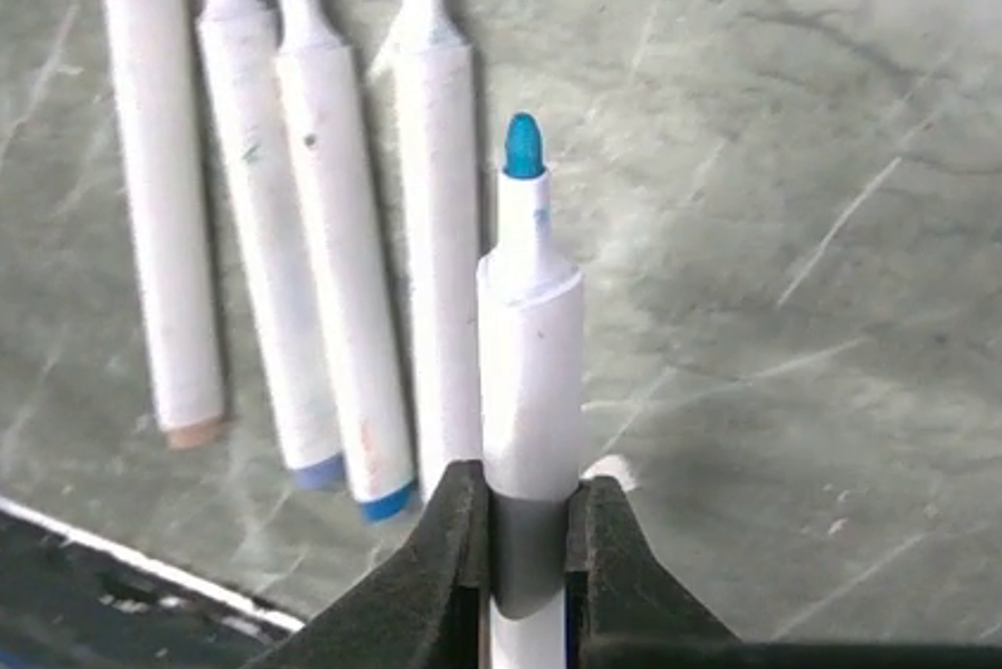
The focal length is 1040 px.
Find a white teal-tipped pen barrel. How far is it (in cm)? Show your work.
Position in the image: (315, 55)
Edge pixels: (303, 223), (378, 212)
Size in the image = sqrt((378 - 303)**2 + (223 - 212)**2) = 76 px
True size ~ 1.3 cm
Depth = focal length * true size / size in the image = 1040 * 1.3 / 76 = 17.8 cm
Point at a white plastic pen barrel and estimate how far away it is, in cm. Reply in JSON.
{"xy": [239, 24], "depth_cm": 16.8}
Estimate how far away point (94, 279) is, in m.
0.213
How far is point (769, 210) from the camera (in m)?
0.166
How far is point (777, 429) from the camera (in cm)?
18.5
